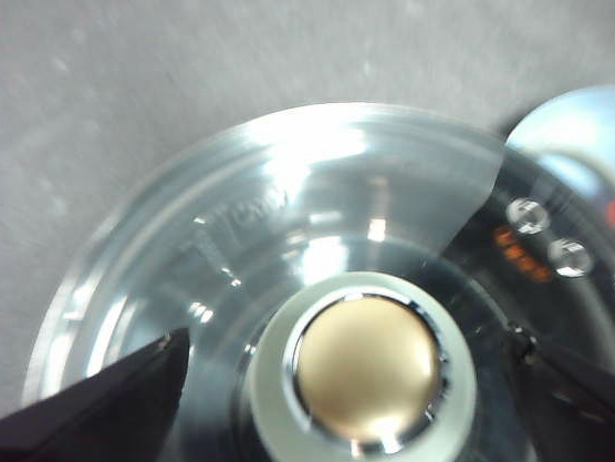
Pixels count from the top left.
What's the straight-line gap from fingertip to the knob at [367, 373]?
10 mm
